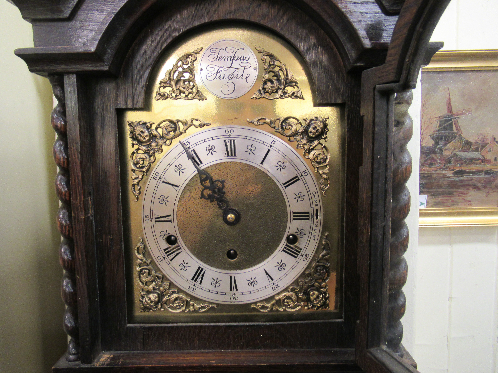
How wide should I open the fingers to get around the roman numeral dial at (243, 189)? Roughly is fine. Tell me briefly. Something like 21 centimetres.
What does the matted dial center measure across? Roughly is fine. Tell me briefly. Somewhere near 13 centimetres.
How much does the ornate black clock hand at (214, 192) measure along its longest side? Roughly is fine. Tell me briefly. 11 centimetres, roughly.
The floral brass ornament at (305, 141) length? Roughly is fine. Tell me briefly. Probably 11 centimetres.
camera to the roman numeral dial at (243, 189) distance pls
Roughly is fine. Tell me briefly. Approximately 47 centimetres.
